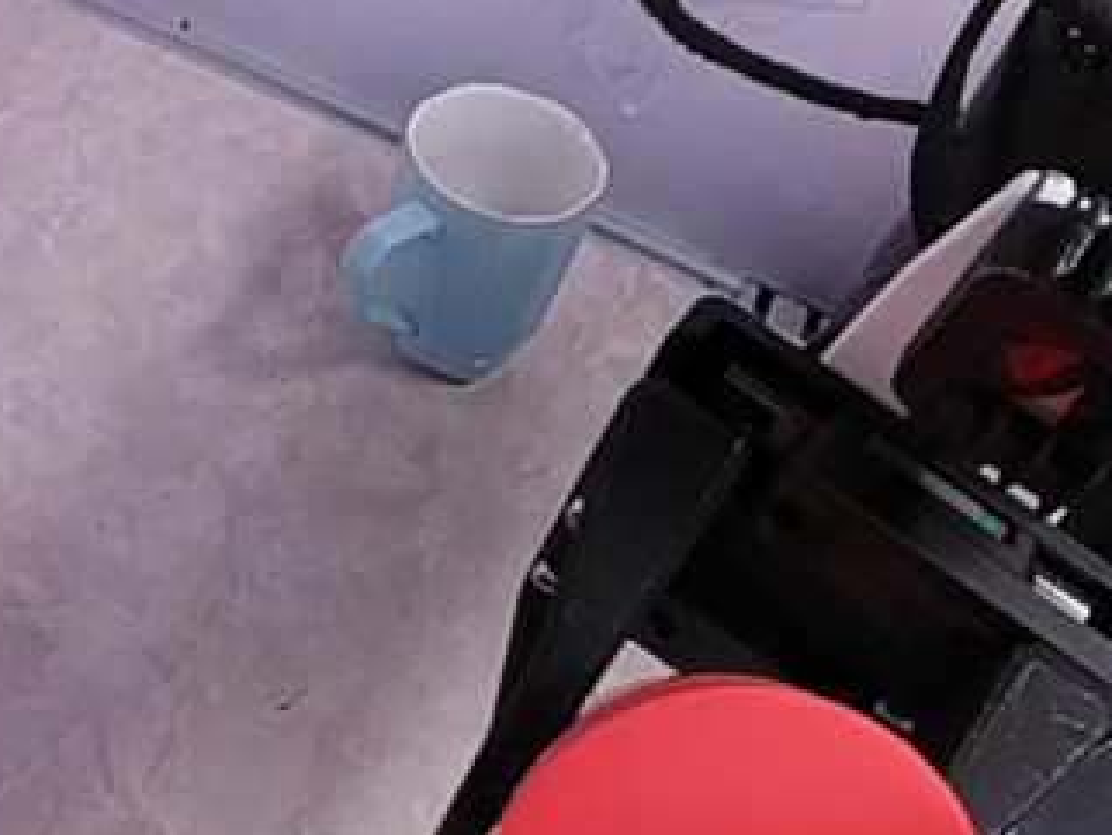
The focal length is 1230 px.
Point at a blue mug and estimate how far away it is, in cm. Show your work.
Position in the image: (455, 271)
Edges: (409, 358), (535, 99)
Span in pixels = sqrt((535 - 409)^2 + (358 - 99)^2) = 288 px
Real span ≈ 12.2 cm
Depth = focal length * real span / span in pixels = 1230 * 12.2 / 288 = 52.1 cm
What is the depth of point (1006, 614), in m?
0.193
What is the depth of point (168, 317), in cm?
50.8
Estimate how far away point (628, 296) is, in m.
0.615
